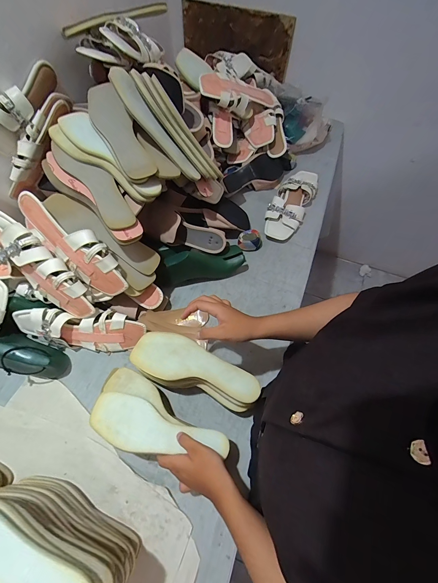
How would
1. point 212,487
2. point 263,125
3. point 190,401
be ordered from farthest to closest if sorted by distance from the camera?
point 263,125
point 190,401
point 212,487

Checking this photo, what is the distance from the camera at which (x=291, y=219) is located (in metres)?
0.736

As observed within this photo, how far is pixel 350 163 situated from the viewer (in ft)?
3.456

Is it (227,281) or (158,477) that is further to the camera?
(227,281)

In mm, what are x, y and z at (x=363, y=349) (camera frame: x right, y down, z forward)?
(139, 56, 257)

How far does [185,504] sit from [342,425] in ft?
1.336

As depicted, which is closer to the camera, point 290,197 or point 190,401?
point 190,401

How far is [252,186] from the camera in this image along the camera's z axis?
2.654 feet

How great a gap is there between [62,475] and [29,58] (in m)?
0.813

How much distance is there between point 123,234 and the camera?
503mm

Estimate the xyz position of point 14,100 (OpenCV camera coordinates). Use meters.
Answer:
(-0.379, -0.357, 0.495)

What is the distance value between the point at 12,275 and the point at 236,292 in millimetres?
475

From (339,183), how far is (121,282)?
1.049 metres

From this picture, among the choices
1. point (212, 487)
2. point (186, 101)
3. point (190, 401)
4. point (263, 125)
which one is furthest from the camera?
point (263, 125)

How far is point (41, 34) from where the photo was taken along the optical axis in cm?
52.2

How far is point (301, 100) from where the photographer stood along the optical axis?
0.749 meters

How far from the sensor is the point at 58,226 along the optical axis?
49.7 cm

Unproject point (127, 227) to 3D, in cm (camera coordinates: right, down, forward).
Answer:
(-17.5, -12.2, 50.7)

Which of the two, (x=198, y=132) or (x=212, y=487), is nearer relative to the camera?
(x=212, y=487)

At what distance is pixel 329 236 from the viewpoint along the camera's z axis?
1.429 metres

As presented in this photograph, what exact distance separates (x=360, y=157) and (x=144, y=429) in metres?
1.167

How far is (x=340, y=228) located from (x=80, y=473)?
1426 millimetres

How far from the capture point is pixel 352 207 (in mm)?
1267
